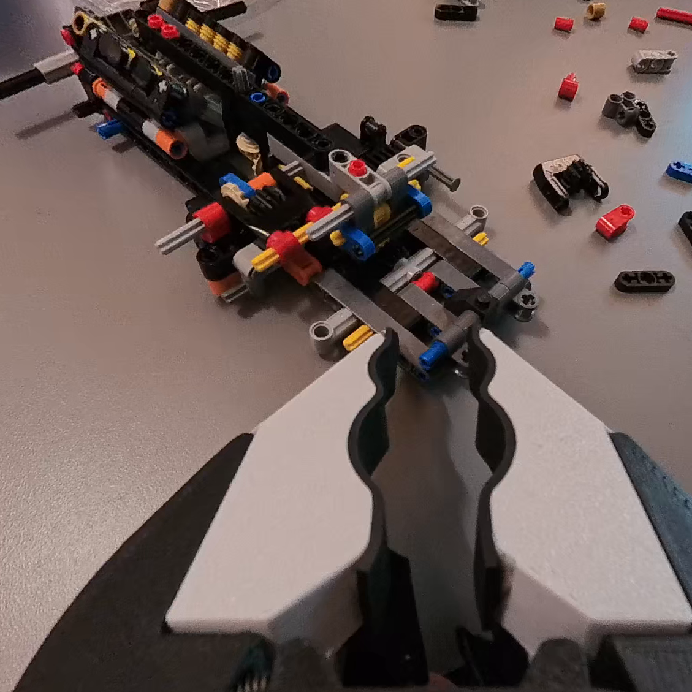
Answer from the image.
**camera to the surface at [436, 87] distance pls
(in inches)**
It's 9.8 in away.

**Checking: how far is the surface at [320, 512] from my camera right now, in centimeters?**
The surface at [320, 512] sits about 7.8 cm away.

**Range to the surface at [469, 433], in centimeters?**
Maybe 15.1 cm.

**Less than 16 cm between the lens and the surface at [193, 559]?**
Yes.

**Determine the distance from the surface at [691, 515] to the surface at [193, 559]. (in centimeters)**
They're about 7.5 cm apart.

